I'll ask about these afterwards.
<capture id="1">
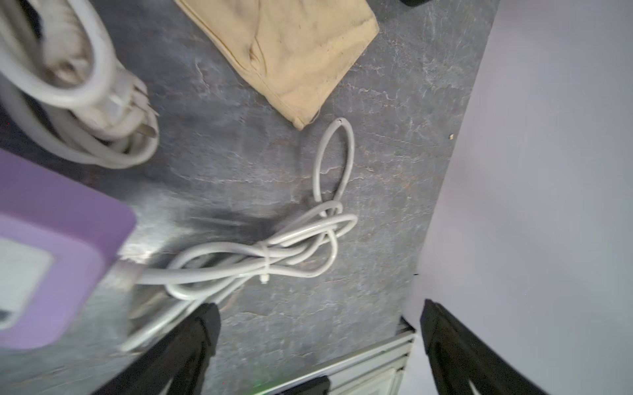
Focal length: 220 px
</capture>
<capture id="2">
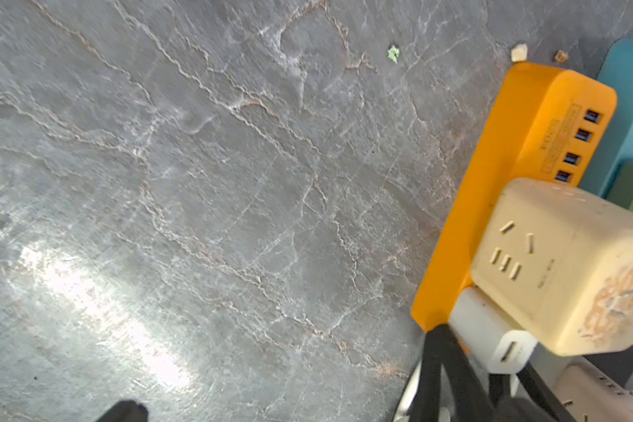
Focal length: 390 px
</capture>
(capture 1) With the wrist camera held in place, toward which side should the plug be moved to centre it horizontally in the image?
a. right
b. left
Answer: a. right
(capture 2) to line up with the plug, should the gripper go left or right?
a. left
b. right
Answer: b. right
